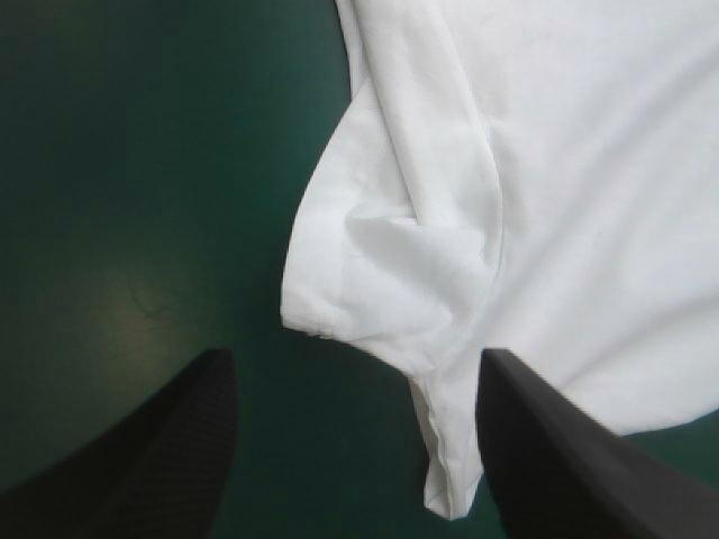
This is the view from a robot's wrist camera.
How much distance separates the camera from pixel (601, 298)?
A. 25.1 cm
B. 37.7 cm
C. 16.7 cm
A.
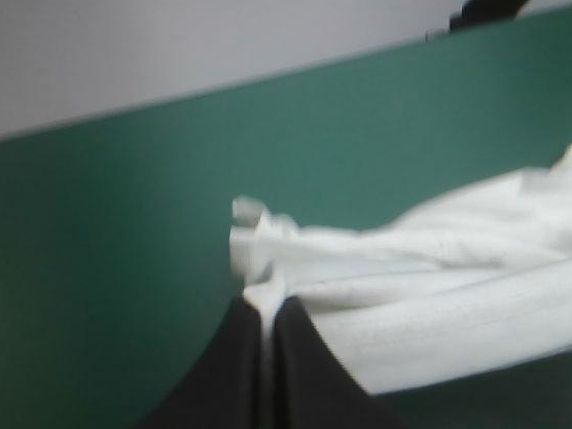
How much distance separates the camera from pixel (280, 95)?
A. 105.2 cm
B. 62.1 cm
B.
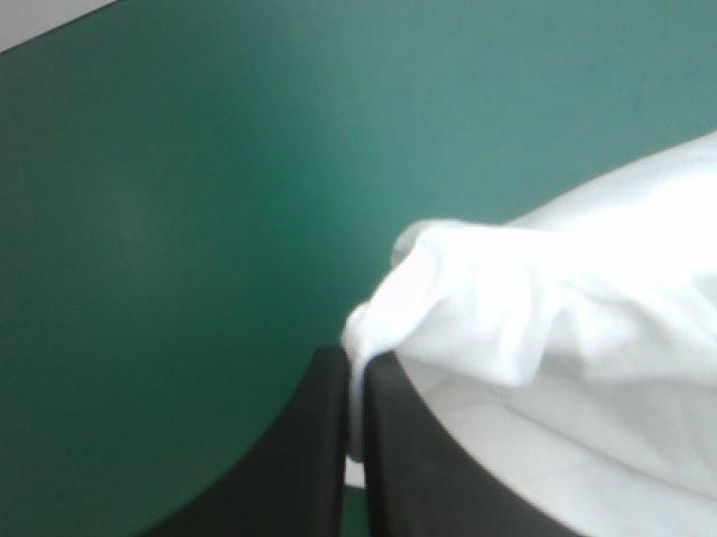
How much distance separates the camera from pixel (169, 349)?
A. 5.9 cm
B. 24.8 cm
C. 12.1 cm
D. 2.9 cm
B.
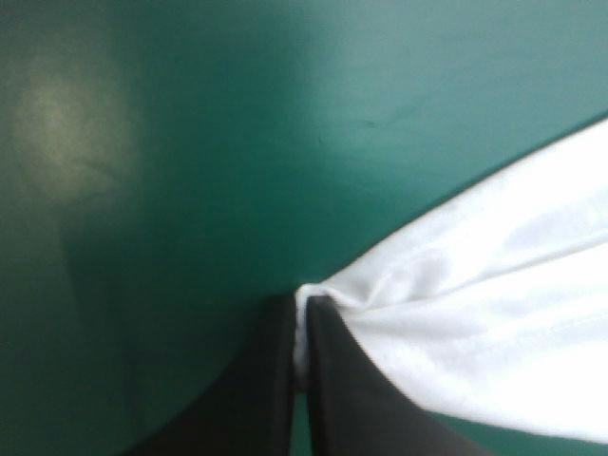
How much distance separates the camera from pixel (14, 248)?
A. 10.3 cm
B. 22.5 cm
A.
